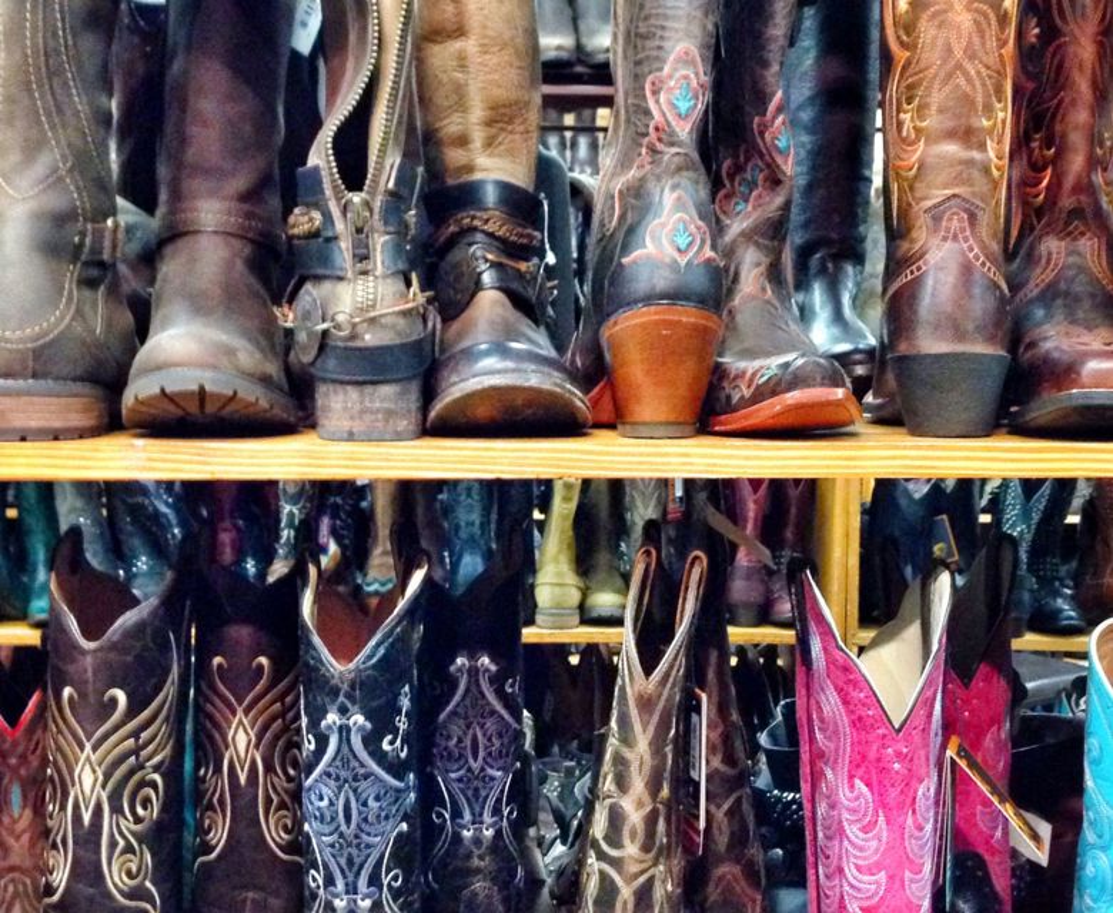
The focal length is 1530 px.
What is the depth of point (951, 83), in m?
1.236
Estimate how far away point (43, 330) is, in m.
1.172
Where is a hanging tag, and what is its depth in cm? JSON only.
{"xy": [694, 771], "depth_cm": 132.2}
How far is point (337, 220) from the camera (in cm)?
118.6
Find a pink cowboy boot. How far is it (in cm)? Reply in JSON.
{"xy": [873, 752], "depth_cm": 124.9}
